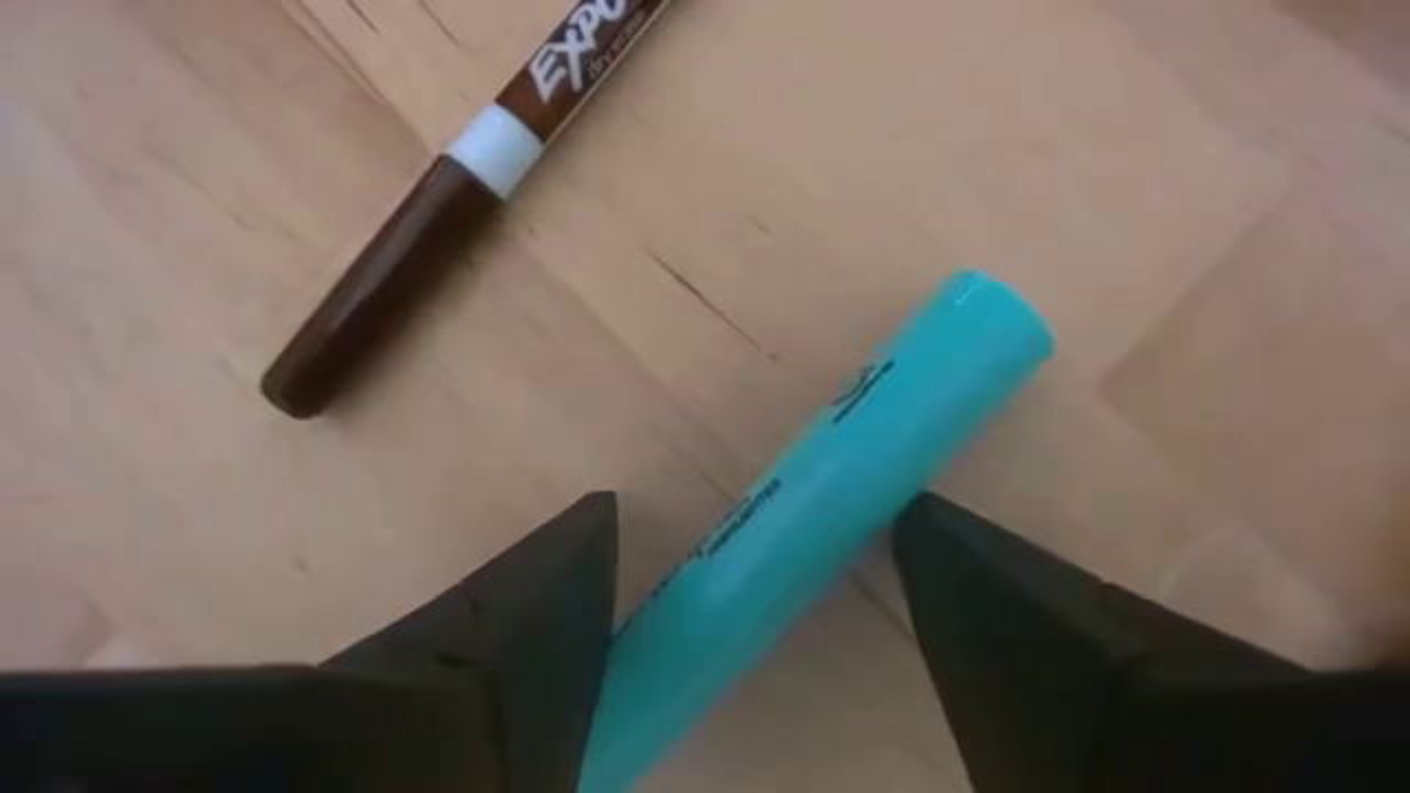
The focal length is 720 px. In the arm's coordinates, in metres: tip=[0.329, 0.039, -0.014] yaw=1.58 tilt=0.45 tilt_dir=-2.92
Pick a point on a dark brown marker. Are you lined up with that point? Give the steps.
Dark brown marker: pixel (461, 188)
Spot straight below the gripper: (768, 522)
Gap right in the image ~ -0.046 m
Gap up in the image ~ 0.050 m
Image right, in the arm's axes = (cos(yaw), sin(yaw)) = (cos(1.58), sin(1.58)) = (-0.009, 1.000)
Image up, in the arm's axes = (-sin(yaw), cos(yaw)) = (-1.000, -0.009)
Move = gap right * image right + gap up * image up = -0.046 * (-0.009, 1.000) + 0.050 * (-1.000, -0.009) = (-0.050, -0.046) m
Goal = tip + move = (0.329, 0.039) + (-0.050, -0.046) = (0.279, -0.007) m
Distance to move = sqrt((-0.050)**2 + (-0.046)**2) = 0.068 m
Lined up (within 0.02 m)? 0.068 >= 0.02, so no
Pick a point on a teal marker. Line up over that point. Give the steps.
Teal marker: pixel (816, 529)
Spot straight below the gripper: (768, 522)
Gap right in the image ~ 0.007 m
Gap up in the image ~ 0.000 m
Image right, in the arm's axes = (cos(yaw), sin(yaw)) = (cos(1.58), sin(1.58)) = (-0.009, 1.000)
Image up, in the arm's axes = (-sin(yaw), cos(yaw)) = (-1.000, -0.009)
Move = gap right * image right + gap up * image up = 0.007 * (-0.009, 1.000) + 0.000 * (-1.000, -0.009) = (0.000, 0.007) m
Goal = tip + move = (0.329, 0.039) + (0.000, 0.007) = (0.329, 0.046) m
Distance to move = sqrt(0.000**2 + 0.007**2) = 0.007 m
Lined up to begin with (within 0.02 m)? 0.007 < 0.02, so yes
